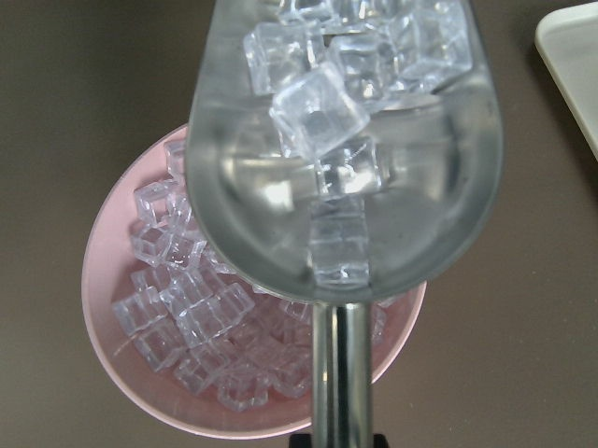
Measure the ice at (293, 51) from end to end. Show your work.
Physical size ≈ 2.6 cm
Endpoints: (248, 62), (323, 45)
Size in the image = √((323 - 248)² + (62 - 45)²) = 77 px
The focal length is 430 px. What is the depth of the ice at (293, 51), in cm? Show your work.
Distance = focal length × physical size / size in the image = 430 × 2.6 / 77 = 14.5 cm
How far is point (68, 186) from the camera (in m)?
0.39
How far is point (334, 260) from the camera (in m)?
0.12
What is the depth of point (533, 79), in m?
0.38
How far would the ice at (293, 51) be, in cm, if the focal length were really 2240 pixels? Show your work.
Distance = focal length × physical size / size in the image = 2240 × 2.6 / 77 = 75.6 cm
